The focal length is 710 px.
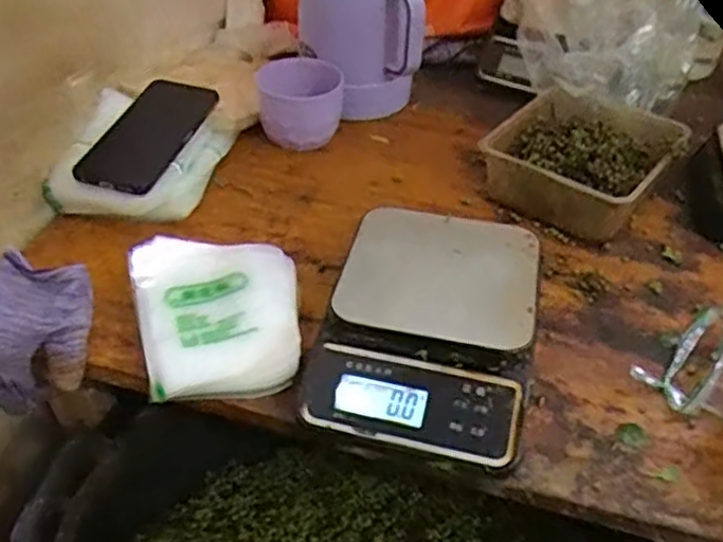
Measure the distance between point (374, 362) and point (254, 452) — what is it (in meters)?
0.284

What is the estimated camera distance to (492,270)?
0.558 meters

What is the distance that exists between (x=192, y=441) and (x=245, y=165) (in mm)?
290

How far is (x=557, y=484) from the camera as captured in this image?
1.552 feet

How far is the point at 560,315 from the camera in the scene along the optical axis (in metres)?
0.598

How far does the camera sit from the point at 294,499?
0.692 meters

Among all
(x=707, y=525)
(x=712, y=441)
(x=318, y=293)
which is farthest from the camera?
(x=318, y=293)

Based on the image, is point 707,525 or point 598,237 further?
point 598,237

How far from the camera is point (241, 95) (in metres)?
0.797

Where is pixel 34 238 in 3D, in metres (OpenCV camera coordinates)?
(-0.300, -0.030, 0.644)

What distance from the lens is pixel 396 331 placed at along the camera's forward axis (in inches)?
20.26

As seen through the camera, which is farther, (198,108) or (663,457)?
(198,108)

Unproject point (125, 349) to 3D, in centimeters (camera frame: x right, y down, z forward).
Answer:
(-18.3, 6.1, 54.8)

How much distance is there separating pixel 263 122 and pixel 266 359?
0.367m

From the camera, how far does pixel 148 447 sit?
67.2 centimetres

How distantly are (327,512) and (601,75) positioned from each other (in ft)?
1.743

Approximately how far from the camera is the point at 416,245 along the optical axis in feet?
1.922

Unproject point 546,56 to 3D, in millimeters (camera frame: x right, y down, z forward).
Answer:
(209, -242, 813)

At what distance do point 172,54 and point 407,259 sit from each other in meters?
0.481

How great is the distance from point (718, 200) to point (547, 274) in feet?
0.618

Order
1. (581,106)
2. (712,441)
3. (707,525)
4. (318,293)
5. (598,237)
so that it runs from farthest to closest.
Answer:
(581,106)
(598,237)
(318,293)
(712,441)
(707,525)

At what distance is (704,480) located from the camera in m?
0.478

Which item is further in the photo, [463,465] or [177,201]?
[177,201]
